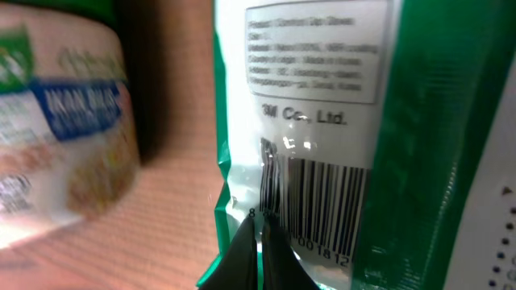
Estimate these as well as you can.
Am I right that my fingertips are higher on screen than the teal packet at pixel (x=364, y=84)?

No

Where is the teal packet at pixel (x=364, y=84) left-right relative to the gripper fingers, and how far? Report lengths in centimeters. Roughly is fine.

Right by 3 centimeters

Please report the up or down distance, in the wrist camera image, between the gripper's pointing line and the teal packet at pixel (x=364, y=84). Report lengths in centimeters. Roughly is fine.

Up by 6 centimeters

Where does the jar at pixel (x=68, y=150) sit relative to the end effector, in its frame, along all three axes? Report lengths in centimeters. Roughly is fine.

Left by 5 centimeters, up by 4 centimeters, back by 1 centimeter

